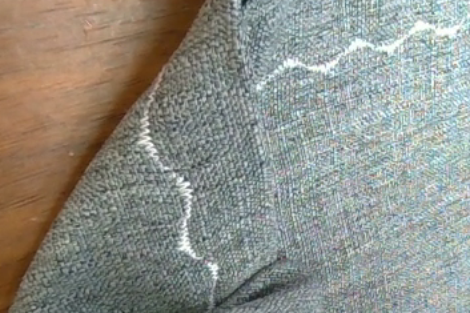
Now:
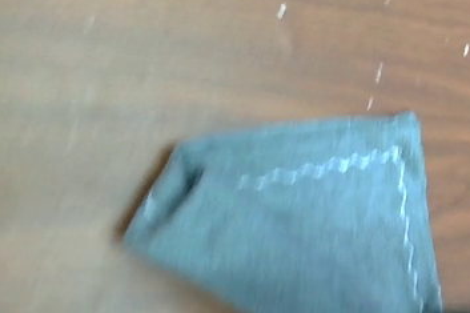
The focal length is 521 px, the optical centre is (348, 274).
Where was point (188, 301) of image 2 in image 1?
out of view
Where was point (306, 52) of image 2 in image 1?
out of view
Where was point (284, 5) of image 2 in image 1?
out of view
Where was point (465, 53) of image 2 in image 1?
out of view
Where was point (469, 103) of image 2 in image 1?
out of view
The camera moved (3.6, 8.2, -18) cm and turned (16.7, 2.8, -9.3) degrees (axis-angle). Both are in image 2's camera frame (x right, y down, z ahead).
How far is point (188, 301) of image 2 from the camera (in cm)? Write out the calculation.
Match in image 1: out of view, so can't triangulate
Depth ≈ 30.8 cm
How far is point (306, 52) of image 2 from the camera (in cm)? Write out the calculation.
Match in image 1: out of view, so can't triangulate
Depth ≈ 32.4 cm
